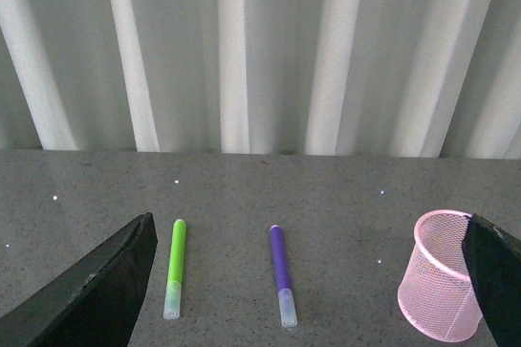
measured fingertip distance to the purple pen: 36 cm.
